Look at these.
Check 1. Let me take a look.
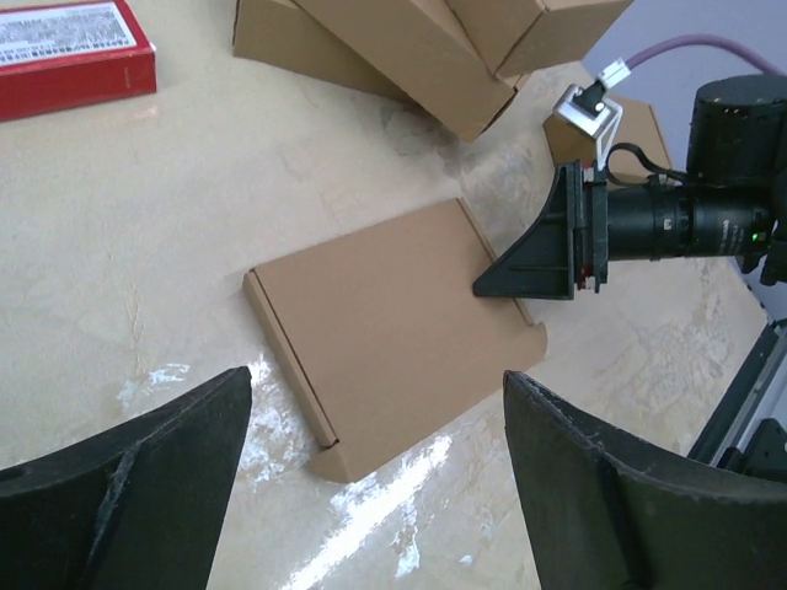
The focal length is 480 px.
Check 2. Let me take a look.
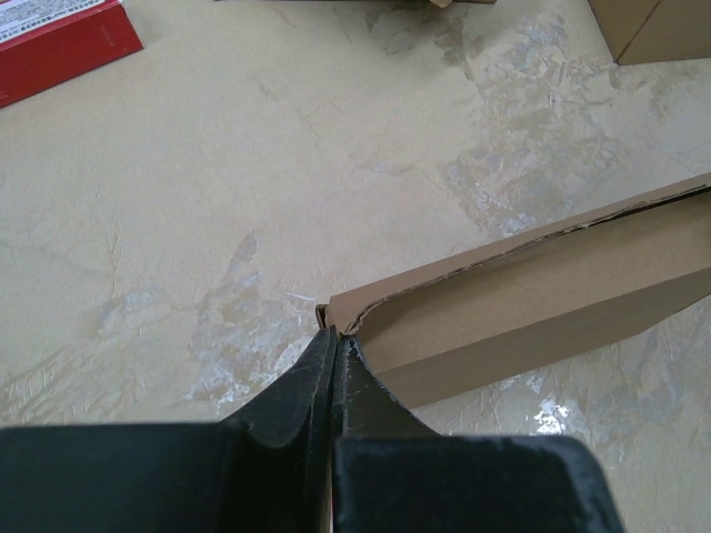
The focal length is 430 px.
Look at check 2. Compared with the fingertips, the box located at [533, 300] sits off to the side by 2.7 in right.
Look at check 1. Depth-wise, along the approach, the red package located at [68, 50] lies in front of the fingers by 9.9 in.
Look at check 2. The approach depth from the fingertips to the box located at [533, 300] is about 0.5 in.
